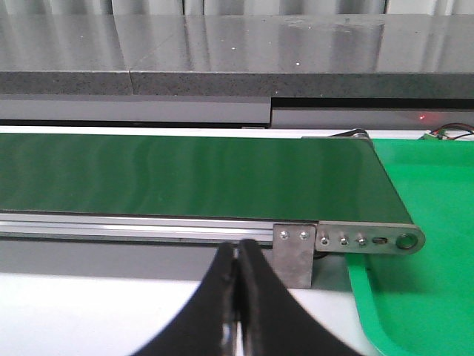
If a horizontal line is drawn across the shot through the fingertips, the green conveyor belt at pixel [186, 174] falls above it.
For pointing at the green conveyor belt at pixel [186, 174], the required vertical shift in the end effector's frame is down.
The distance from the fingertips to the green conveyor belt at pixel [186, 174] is 25 centimetres.
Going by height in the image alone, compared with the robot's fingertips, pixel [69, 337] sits lower.
